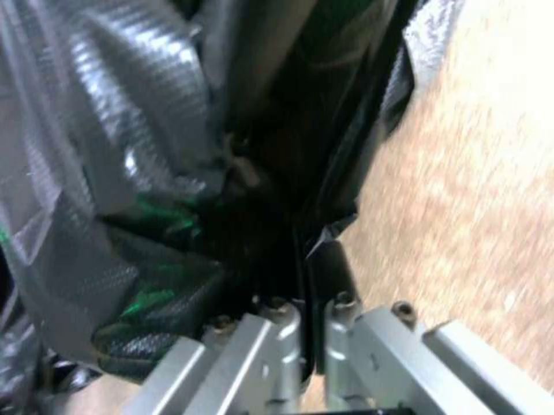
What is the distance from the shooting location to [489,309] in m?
0.252

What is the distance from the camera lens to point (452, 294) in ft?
0.855
